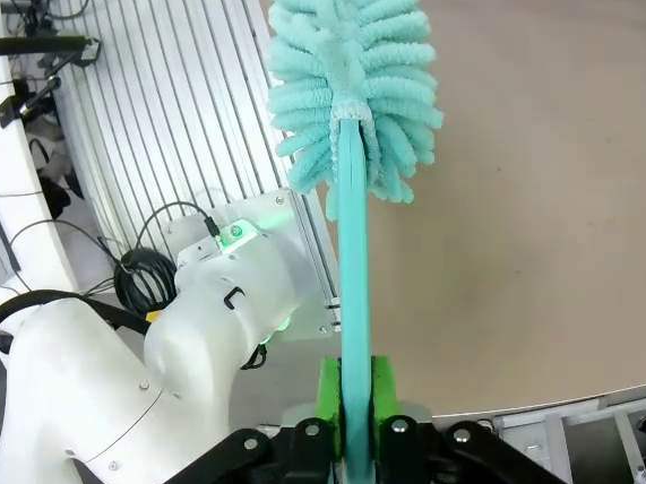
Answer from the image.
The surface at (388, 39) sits 14.1 cm from the camera.
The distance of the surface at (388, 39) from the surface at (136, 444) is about 32.4 cm.
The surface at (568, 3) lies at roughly 26.7 cm from the camera.
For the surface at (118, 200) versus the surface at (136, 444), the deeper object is the surface at (118, 200).
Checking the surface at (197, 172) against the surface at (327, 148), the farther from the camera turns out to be the surface at (197, 172).
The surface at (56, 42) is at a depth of 46.1 cm.
